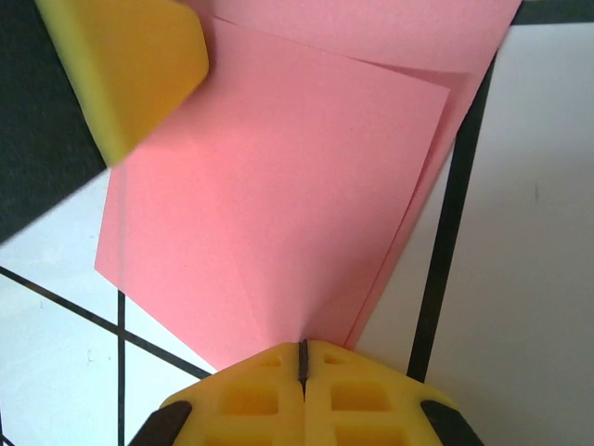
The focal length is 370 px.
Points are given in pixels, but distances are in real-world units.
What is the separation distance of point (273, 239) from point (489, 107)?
0.183 feet

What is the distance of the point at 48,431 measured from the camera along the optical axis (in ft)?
0.561

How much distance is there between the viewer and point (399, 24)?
7.2cm

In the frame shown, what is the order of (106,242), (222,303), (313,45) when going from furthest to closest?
(106,242)
(222,303)
(313,45)

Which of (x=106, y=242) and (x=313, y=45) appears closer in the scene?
(x=313, y=45)

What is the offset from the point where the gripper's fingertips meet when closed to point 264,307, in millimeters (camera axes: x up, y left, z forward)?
(13, 11, 6)

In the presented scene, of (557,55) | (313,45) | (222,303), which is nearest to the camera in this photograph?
(557,55)

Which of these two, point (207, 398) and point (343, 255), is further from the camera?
point (343, 255)

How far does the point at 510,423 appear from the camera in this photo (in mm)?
73

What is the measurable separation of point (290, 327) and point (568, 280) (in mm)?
61

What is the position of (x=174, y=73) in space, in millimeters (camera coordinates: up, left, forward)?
(34, 27, 81)

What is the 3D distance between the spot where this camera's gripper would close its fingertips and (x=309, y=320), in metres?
0.011

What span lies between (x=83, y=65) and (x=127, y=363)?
0.108 metres

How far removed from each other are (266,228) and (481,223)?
0.050 m

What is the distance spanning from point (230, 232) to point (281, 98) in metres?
0.038

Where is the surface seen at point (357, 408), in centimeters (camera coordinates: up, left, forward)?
(-3.6, -1.2, 7.3)

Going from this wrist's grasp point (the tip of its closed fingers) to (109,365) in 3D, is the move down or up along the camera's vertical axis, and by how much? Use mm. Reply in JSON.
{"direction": "down", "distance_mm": 19}

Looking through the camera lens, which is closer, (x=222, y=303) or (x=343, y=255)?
(x=343, y=255)

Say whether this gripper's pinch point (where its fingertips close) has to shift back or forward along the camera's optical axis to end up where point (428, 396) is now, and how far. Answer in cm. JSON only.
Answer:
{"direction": "back", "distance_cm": 2.9}

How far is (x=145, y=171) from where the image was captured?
11.3 centimetres

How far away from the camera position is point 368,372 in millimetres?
73

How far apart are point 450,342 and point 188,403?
0.053m

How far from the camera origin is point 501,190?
6.8cm

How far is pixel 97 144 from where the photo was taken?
0.070m

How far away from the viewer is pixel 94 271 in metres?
0.135

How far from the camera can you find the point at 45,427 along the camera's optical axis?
0.173 metres

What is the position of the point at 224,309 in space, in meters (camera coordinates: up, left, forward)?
(-0.024, 0.021, 0.106)
